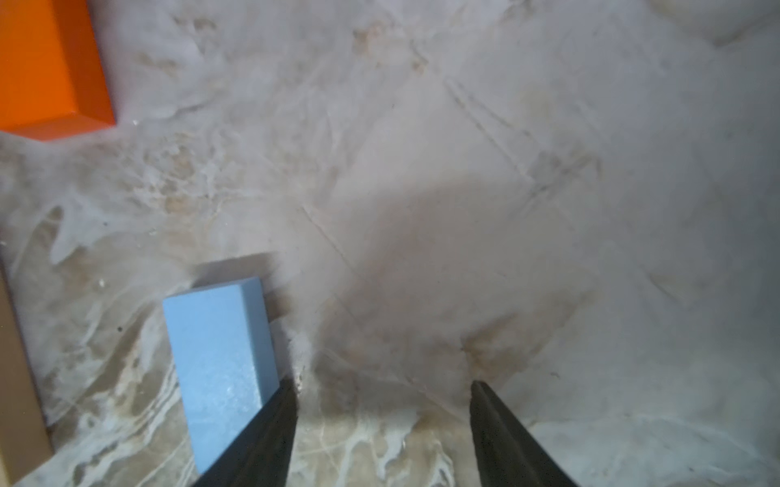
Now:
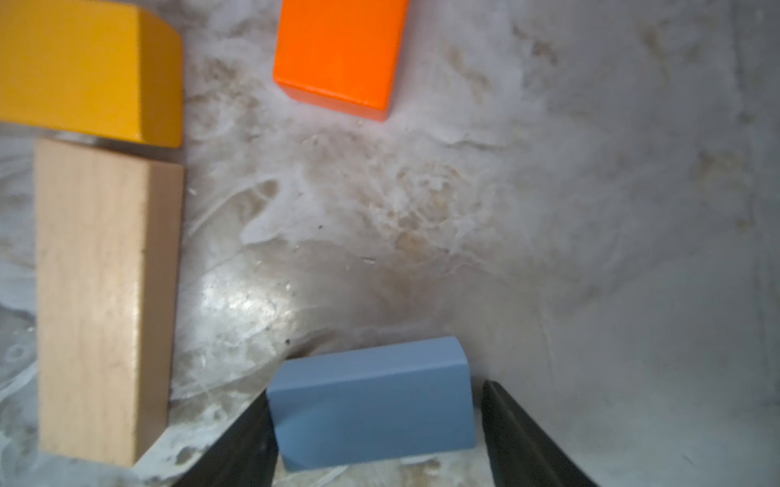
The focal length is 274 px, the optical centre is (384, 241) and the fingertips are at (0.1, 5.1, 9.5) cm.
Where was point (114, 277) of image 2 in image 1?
out of view
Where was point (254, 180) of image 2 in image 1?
[43, 213]
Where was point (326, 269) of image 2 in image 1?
[124, 254]
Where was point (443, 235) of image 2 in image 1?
[197, 185]
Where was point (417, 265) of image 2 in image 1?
[189, 217]
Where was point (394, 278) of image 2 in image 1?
[177, 236]
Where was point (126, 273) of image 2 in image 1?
out of view
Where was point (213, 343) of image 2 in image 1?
[63, 358]
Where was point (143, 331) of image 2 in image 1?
out of view
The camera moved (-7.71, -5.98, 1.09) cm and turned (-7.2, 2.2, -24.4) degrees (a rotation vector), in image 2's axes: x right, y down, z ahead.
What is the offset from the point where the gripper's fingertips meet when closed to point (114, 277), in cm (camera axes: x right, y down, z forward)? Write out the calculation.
Same point in image 1: out of view, so can't triangulate
Depth: about 7.6 cm
Right of the camera = (x - centre x) * depth / focal length = (114 - 384) * 7.6 / 274 = -7.5 cm
Down from the camera = (y - centre y) * depth / focal length = (277 - 241) * 7.6 / 274 = 1.0 cm
From the fingertips = (right, down, depth) - fingertips = (-7.5, 1.0, 7.6) - (0.1, 5.1, 9.5) = (-7.6, -4.1, -1.9) cm
Would the fingertips close on that exact spot? no
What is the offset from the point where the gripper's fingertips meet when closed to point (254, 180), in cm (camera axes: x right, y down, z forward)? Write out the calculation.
Same point in image 1: (43, 213)
Lens distortion: small
Without the rotation = (43, 213) rotated by (7.2, -2.2, 24.4) degrees = (49, 19)
Parallax in x = 49 - 254 = -205 px
Pixels from centre = 49 - 384 = -335 px
Depth = (focal length * move right - pixels from centre * move ahead) / parallax = (274 * (-7.71) - (-335) * 1.09) / (-205) = (-2112.54 - (-365.15)) / (-205) = -1747.39 / (-205) = 8.5 cm
Right of the camera = (x - centre x) * depth / focal length = (254 - 384) * 8.5 / 274 = -4.0 cm
Down from the camera = (y - centre y) * depth / focal length = (180 - 241) * 8.5 / 274 = -1.9 cm
From the fingertips = (right, down, depth) - fingertips = (-4.0, -1.9, 8.5) - (0.1, 5.1, 9.5) = (-4.1, -7.0, -1.0) cm
Would the fingertips close on that exact spot? no
